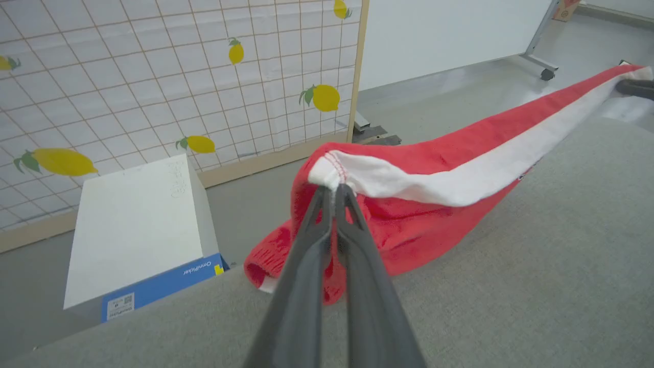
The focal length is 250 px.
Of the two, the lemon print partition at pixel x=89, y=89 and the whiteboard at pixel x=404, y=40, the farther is the whiteboard.
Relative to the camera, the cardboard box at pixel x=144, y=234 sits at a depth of 18 inches.
